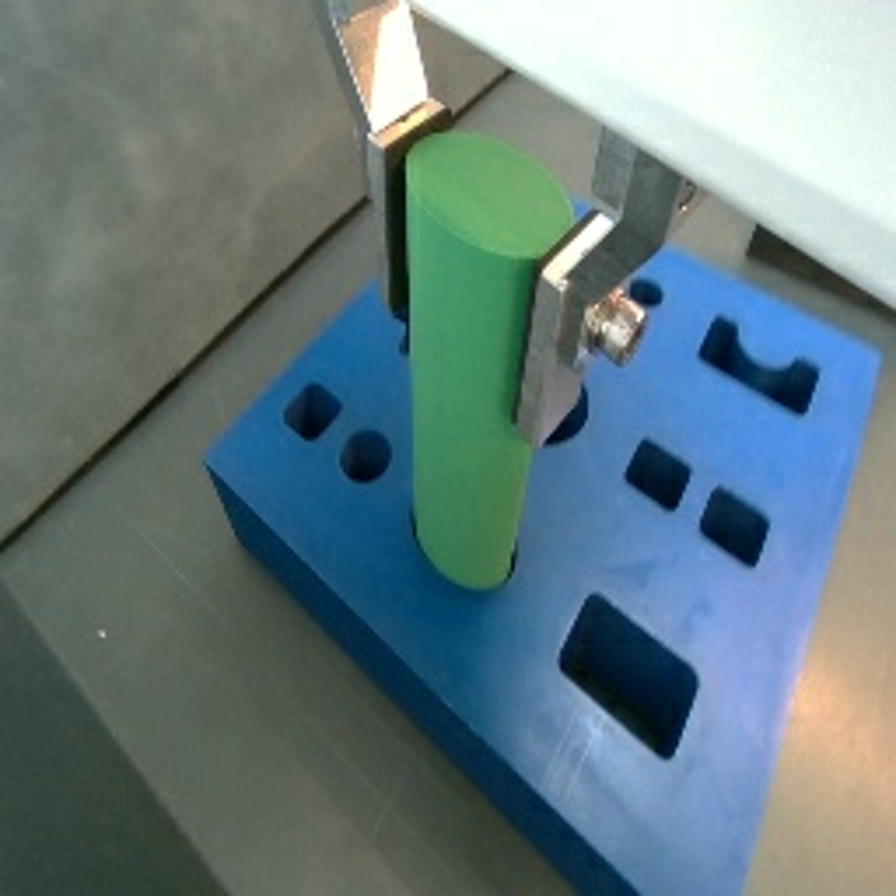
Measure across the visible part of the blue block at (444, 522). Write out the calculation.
Real size ≈ 24.0 cm
Edges: (207, 459), (809, 620)
Size in pixels = √((809 - 207)² + (620 - 459)²) = 623 px
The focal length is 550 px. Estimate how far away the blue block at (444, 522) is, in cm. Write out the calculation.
Distance from the camera = focal length × real size / size in pixels = 550 × 24.0 / 623 = 21.2 cm
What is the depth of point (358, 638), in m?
0.217
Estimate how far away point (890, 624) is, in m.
0.243
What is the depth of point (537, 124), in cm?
46.9
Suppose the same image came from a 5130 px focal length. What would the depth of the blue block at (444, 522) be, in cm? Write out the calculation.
Distance from the camera = focal length × real size / size in pixels = 5130 × 24.0 / 623 = 197.6 cm
